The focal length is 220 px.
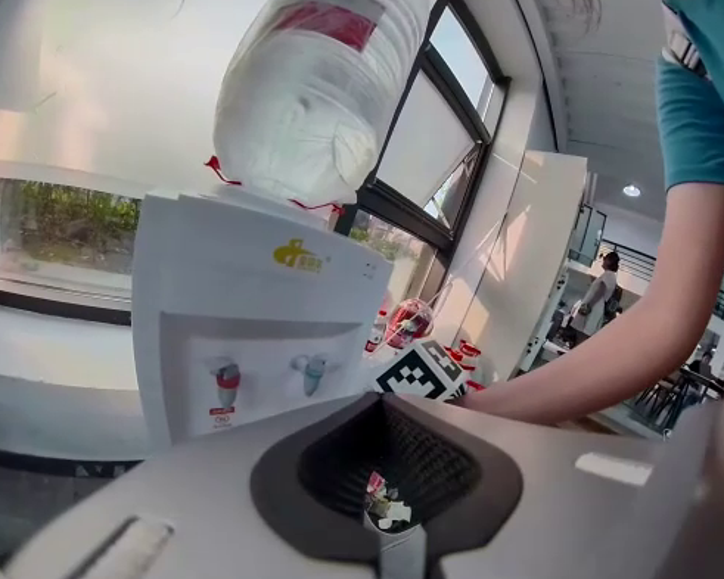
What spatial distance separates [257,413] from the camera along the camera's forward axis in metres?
0.30

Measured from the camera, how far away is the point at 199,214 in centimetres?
15.2

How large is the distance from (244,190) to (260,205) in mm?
29

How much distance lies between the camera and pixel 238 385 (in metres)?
0.21

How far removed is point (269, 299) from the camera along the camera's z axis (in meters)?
0.22

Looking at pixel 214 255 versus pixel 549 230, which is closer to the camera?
pixel 214 255

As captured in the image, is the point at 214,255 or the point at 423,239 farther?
the point at 423,239

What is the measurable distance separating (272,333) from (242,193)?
0.17m

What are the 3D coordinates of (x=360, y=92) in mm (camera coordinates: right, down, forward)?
(-5, -241, 218)

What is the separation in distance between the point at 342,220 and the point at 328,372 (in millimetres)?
640

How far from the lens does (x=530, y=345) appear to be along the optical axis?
1110mm

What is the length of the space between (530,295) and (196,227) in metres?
1.44

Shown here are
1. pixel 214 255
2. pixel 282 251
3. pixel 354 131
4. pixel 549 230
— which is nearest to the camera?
pixel 214 255

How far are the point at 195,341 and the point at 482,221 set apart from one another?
158.1 cm

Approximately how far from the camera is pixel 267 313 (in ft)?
0.72

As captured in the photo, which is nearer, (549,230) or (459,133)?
(549,230)

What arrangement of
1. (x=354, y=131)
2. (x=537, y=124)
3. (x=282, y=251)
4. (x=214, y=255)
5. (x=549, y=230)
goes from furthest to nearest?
(x=537, y=124), (x=549, y=230), (x=354, y=131), (x=282, y=251), (x=214, y=255)

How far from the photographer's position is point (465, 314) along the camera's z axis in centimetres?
136.4

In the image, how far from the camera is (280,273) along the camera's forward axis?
213mm

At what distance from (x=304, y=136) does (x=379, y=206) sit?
0.79 meters

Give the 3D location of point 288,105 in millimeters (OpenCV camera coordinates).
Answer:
(-81, -194, 191)

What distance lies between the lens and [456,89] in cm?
93.0

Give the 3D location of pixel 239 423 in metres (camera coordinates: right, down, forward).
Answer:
(-0.184, 0.198, 0.282)
